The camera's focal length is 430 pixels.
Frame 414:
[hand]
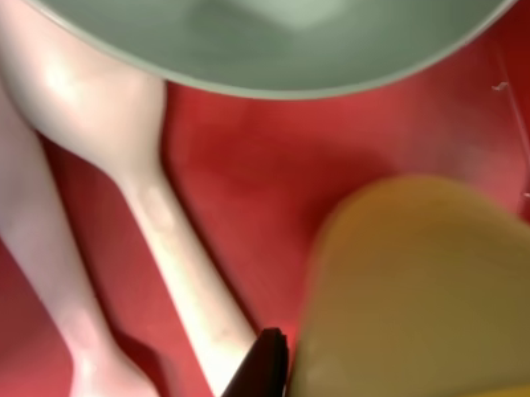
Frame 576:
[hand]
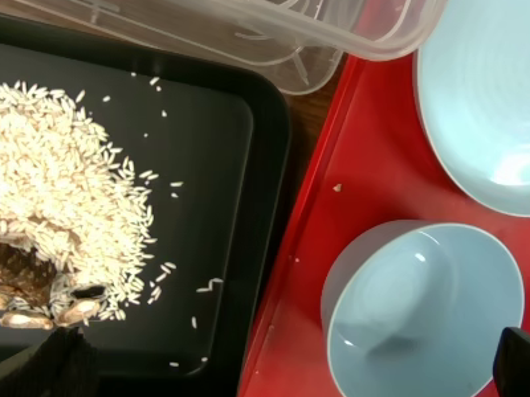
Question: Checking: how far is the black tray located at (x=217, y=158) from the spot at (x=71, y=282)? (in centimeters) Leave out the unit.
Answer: 9.7

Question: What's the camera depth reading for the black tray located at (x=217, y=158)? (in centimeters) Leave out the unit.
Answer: 22.8

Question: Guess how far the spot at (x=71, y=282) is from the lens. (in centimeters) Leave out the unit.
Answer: 22.3

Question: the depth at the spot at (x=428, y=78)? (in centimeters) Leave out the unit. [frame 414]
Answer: 12.5

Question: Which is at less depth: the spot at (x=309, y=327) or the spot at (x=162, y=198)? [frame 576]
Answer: spot at (x=162, y=198)

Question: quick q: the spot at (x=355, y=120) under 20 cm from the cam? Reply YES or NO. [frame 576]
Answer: NO

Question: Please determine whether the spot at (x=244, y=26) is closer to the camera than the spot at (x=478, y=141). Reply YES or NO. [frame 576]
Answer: YES

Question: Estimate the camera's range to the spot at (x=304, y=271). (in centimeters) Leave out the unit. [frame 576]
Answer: 25.4

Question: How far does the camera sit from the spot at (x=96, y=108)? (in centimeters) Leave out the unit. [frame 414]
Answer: 10.6

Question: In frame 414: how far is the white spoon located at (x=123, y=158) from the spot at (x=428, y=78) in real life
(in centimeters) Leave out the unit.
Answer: 8.9

